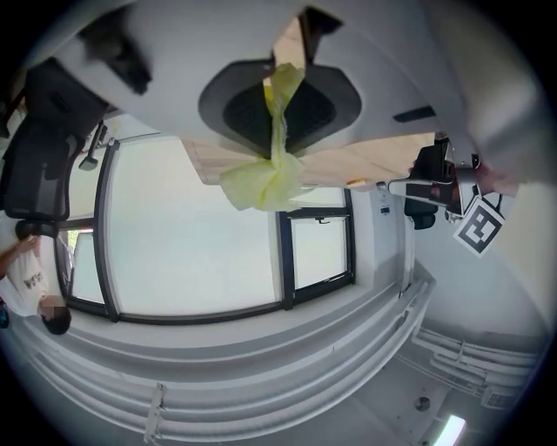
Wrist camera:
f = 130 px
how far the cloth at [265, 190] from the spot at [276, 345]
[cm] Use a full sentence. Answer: The cloth at [265, 190] and the spot at [276, 345] sit about 117.9 cm from each other.
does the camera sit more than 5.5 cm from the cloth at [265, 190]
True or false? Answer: true
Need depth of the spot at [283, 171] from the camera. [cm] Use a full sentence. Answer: The z-distance from the camera to the spot at [283, 171] is 9.9 cm.
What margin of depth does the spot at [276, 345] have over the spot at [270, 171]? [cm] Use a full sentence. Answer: The extra depth of the spot at [276, 345] over the spot at [270, 171] is 69.0 cm.
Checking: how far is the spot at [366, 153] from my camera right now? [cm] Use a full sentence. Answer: In camera coordinates, the spot at [366, 153] has a depth of 46.3 cm.
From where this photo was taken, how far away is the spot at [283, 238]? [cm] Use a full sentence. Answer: The scene depth at the spot at [283, 238] is 112.4 cm.
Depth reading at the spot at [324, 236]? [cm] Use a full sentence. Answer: The scene depth at the spot at [324, 236] is 140.4 cm.
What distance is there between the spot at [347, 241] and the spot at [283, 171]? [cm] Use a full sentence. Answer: A string stretched from the spot at [347, 241] to the spot at [283, 171] would measure 164.3 cm.
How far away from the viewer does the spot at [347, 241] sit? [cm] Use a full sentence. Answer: The distance between the lens and the spot at [347, 241] is 147.0 cm.
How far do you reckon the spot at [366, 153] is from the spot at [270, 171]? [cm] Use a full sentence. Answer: The spot at [270, 171] lies at a distance from the spot at [366, 153] of about 59.9 cm.
